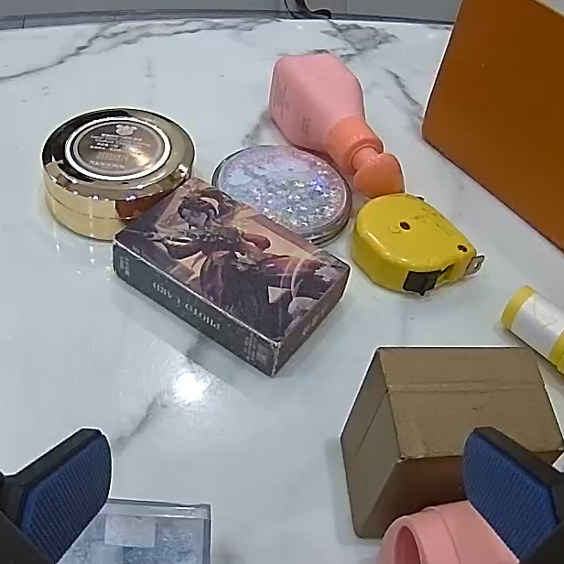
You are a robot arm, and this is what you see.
1. Going by the picture, should the yellow tape measure be shifted right or left to make it less off-centre?
[A] left [B] right
[A] left
2. Trading the positions of the glitter compact and the yellow tape measure, which of them, the yellow tape measure or the glitter compact, moves to the left?
[A] the glitter compact [B] the yellow tape measure
[B] the yellow tape measure
3. If a printed copy of the photo were rotated by 180 degrees once, where would the gold tin at (118, 168) be, right or left?
[A] left [B] right
[B] right
4. Taking x to grow rightward, would the offset dx = x_centre - x_object for the cardboard box at (447, 429) be positive or negative?
[A] negative [B] positive
[A] negative
